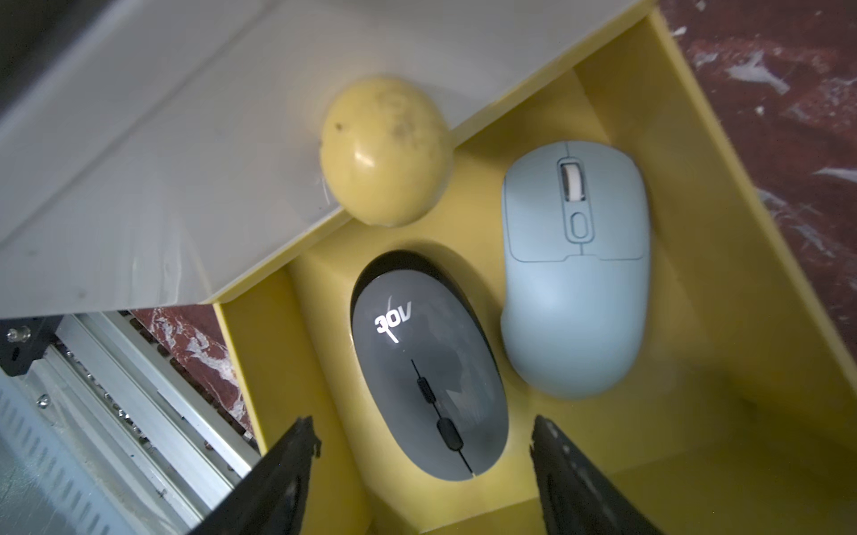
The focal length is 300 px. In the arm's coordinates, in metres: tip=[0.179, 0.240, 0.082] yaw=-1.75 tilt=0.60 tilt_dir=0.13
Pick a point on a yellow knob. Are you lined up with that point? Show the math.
Yellow knob: pixel (385, 151)
Going straight down, the gripper lands at: (440, 398)
Gap right in the image ≈ 0.004 m
Gap up in the image ≈ 0.065 m
Image right, in the arm's axes = (cos(yaw), sin(yaw)) = (cos(-1.75), sin(-1.75)) = (-0.178, -0.984)
Image up, in the arm's axes = (-sin(yaw), cos(yaw)) = (0.984, -0.178)
Move = gap right × image right + gap up × image up = 0.004 × (-0.178, -0.984) + 0.065 × (0.984, -0.178) = (0.063, -0.016) m
Target = tip + move = (0.179, 0.240) + (0.063, -0.016) = (0.242, 0.224) m
Distance to move = √(0.063² + (-0.016)²) = 0.065 m
Lined up (within 0.02 m)? 0.065 ≥ 0.02, so no
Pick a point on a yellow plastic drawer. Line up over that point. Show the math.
Yellow plastic drawer: pixel (721, 435)
Going straight down, the gripper lands at: (440, 398)
Gap right in the image ≈ 0.125 m
Gap up in the image ≈ -0.017 m
Image right, in the arm's axes = (cos(yaw), sin(yaw)) = (cos(-1.75), sin(-1.75)) = (-0.178, -0.984)
Image up, in the arm's axes = (-sin(yaw), cos(yaw)) = (0.984, -0.178)
Move = gap right × image right + gap up × image up = 0.125 × (-0.178, -0.984) + (-0.017) × (0.984, -0.178) = (-0.039, -0.120) m
Target = tip + move = (0.179, 0.240) + (-0.039, -0.120) = (0.140, 0.120) m
Distance to move = √((-0.039)² + (-0.120)²) = 0.126 m
Lined up to begin with (within 0.02 m)? 0.126 ≥ 0.02, so no
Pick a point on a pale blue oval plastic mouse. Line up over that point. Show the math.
Pale blue oval plastic mouse: pixel (576, 208)
Going straight down, the gripper lands at: (440, 398)
Gap right in the image ≈ 0.057 m
Gap up in the image ≈ 0.074 m
Image right, in the arm's axes = (cos(yaw), sin(yaw)) = (cos(-1.75), sin(-1.75)) = (-0.178, -0.984)
Image up, in the arm's axes = (-sin(yaw), cos(yaw)) = (0.984, -0.178)
Move = gap right × image right + gap up × image up = 0.057 × (-0.178, -0.984) + 0.074 × (0.984, -0.178) = (0.063, -0.069) m
Target = tip + move = (0.179, 0.240) + (0.063, -0.069) = (0.242, 0.171) m
Distance to move = √(0.063² + (-0.069)²) = 0.093 m
Lined up to begin with (within 0.02 m)? 0.093 ≥ 0.02, so no
